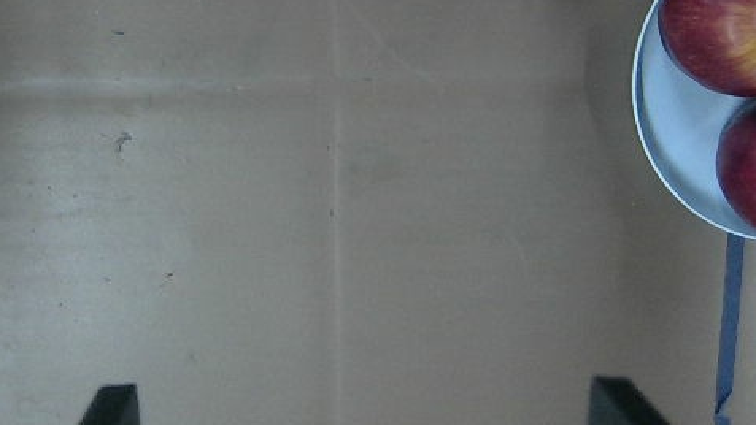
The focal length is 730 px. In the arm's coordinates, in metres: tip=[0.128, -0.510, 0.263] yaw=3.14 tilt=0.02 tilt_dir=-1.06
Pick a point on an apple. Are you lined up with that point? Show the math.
Apple: pixel (734, 13)
Going straight down, the gripper lands at: (332, 200)
Offset right in the image ≈ 0.186 m
Offset up in the image ≈ 0.096 m
Image right, in the arm's axes = (cos(yaw), sin(yaw)) = (cos(3.14), sin(3.14)) = (-1.000, 0.002)
Image up, in the arm's axes = (-sin(yaw), cos(yaw)) = (-0.002, -1.000)
Move = offset right · image right + offset up · image up = 0.186 · (-1.000, 0.002) + 0.096 · (-0.002, -1.000) = (-0.186, -0.096) m
New position = tip + move = (0.128, -0.510) + (-0.186, -0.096) = (-0.058, -0.606) m
Length of the move = √((-0.186)² + (-0.096)²) = 0.209 m
Lined up (within 0.02 m)? 0.209 ≥ 0.02, so no
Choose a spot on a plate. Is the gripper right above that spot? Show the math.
Plate: pixel (680, 118)
Going straight down, the gripper lands at: (332, 200)
Offset right in the image ≈ 0.193 m
Offset up in the image ≈ 0.044 m
Image right, in the arm's axes = (cos(yaw), sin(yaw)) = (cos(3.14), sin(3.14)) = (-1.000, 0.002)
Image up, in the arm's axes = (-sin(yaw), cos(yaw)) = (-0.002, -1.000)
Move = offset right · image right + offset up · image up = 0.193 · (-1.000, 0.002) + 0.044 · (-0.002, -1.000) = (-0.193, -0.044) m
New position = tip + move = (0.128, -0.510) + (-0.193, -0.044) = (-0.065, -0.554) m
Length of the move = √((-0.193)² + (-0.044)²) = 0.198 m
Lined up (within 0.02 m)? 0.198 ≥ 0.02, so no
